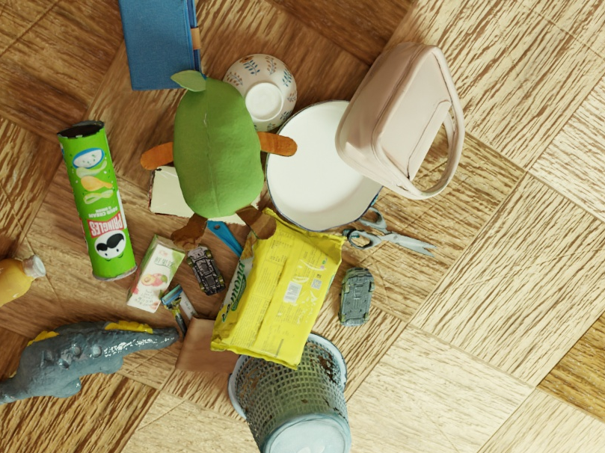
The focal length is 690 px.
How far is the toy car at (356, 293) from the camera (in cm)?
120.0
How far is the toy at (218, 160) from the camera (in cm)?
96.3
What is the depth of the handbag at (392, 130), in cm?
103.0
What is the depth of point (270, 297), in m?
1.078
